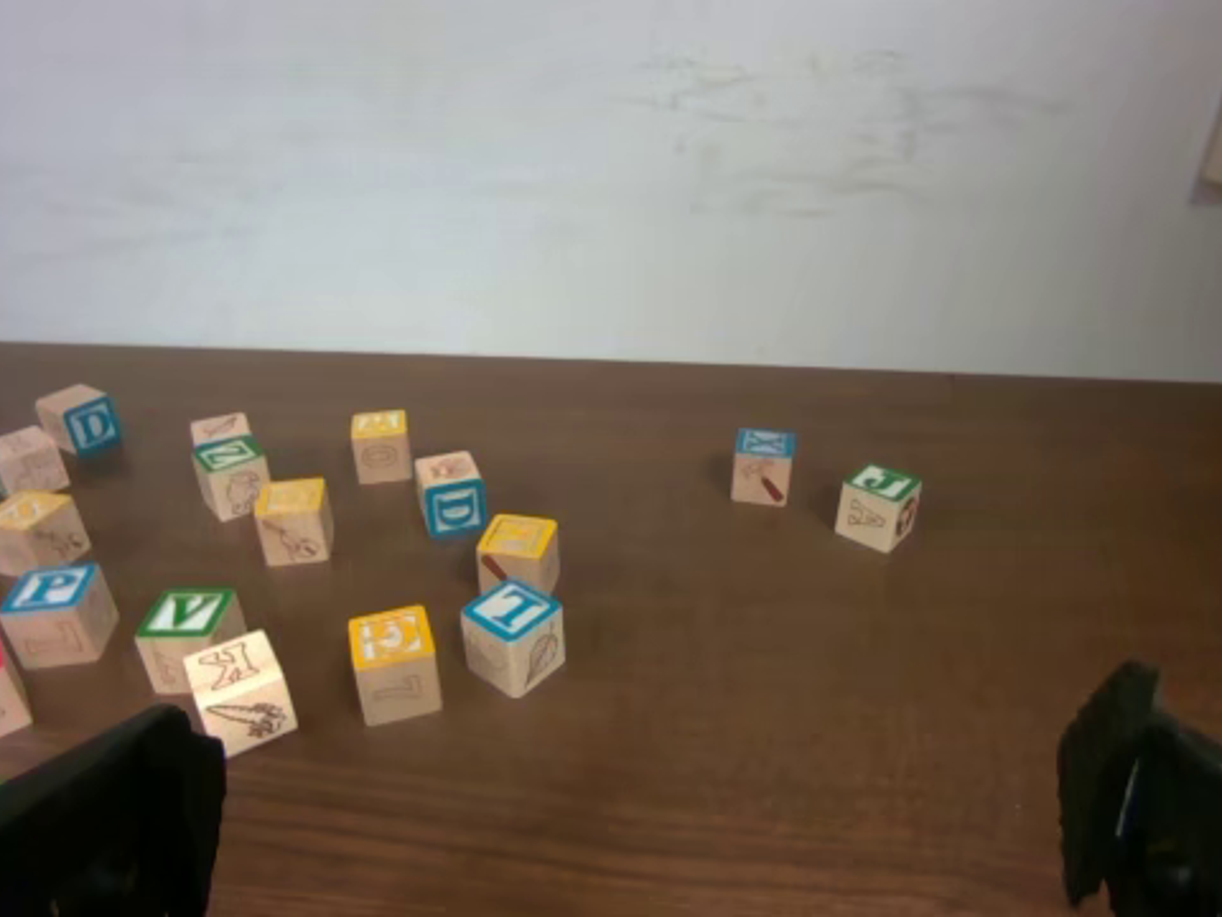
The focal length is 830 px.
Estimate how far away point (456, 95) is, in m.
0.56
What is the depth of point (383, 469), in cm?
47.6
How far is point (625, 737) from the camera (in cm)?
31.3
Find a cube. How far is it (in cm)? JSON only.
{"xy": [390, 638], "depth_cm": 31.8}
